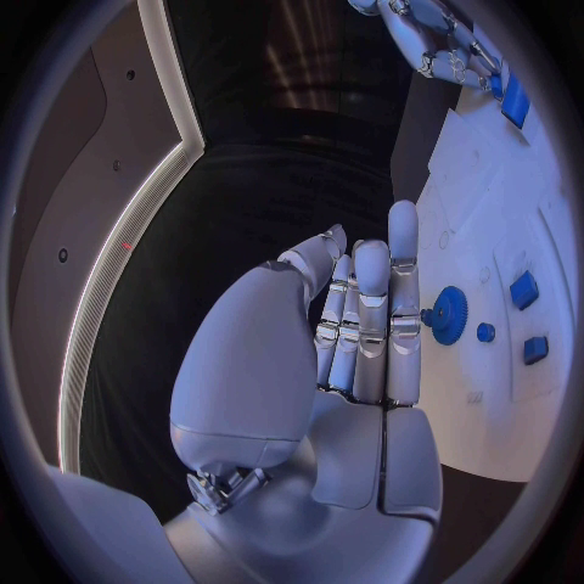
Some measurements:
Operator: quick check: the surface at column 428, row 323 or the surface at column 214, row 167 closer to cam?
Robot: surface at column 428, row 323
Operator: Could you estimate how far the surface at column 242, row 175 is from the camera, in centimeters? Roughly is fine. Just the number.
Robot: 100
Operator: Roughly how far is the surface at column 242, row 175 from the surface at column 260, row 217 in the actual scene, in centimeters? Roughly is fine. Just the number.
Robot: 39
